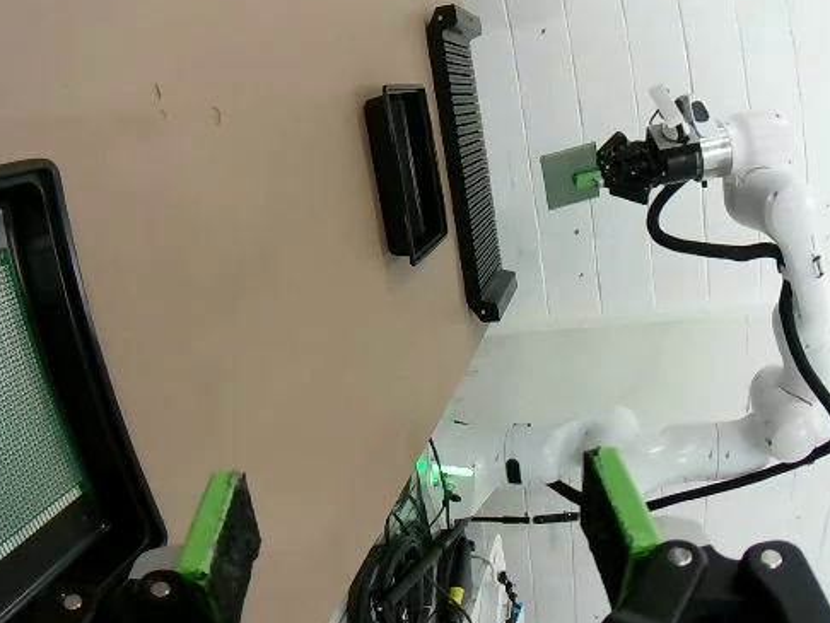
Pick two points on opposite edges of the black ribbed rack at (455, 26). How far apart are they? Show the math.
Real size ≈ 47.7 cm
Edge pixels: (450, 5), (493, 319)
Size in pixels = √((493 - 450)² + (319 - 5)²) = 317 px
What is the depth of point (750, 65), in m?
1.776
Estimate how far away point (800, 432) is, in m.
0.807
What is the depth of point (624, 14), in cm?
184.0
